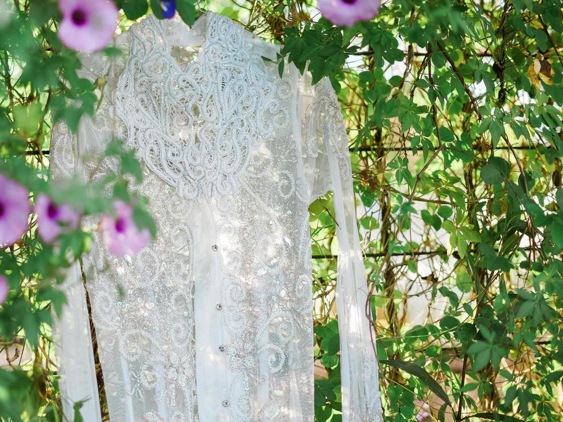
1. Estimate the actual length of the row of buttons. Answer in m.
about 0.24 m
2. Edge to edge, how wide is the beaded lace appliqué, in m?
about 0.23 m
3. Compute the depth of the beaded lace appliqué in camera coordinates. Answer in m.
about 1.37 m
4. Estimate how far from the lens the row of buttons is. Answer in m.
about 1.34 m
